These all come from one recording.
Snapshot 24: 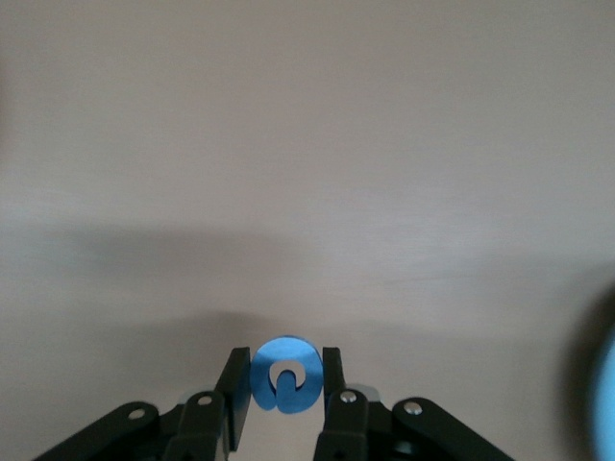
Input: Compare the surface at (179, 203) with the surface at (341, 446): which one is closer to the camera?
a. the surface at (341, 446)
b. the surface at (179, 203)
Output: a
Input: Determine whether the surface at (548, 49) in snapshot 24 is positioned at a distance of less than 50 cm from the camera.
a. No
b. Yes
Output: b
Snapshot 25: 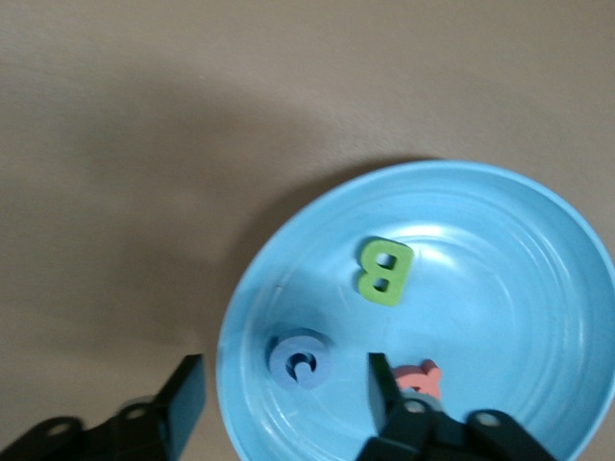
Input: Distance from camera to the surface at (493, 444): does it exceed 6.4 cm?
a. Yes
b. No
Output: a
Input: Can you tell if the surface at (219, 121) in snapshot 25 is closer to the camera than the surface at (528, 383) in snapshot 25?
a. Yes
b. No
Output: a
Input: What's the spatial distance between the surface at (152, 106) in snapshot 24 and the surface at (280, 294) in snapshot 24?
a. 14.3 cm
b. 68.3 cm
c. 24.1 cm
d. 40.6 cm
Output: a
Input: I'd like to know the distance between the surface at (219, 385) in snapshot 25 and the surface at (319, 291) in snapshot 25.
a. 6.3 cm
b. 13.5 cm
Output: a
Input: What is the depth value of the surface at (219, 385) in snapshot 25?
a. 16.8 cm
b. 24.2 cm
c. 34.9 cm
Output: a
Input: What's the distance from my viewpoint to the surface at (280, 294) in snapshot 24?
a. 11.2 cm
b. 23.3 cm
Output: b
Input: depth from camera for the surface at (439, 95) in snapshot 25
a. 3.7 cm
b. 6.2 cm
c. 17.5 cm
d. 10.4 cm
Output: c
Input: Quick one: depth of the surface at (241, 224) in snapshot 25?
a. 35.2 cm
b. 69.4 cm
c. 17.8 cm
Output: c
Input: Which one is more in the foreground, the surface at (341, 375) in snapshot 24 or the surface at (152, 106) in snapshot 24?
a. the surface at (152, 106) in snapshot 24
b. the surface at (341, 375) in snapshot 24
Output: b
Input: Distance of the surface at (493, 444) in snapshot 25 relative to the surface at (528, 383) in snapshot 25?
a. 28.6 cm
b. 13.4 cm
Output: b
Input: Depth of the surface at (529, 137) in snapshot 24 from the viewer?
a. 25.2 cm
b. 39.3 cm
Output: a
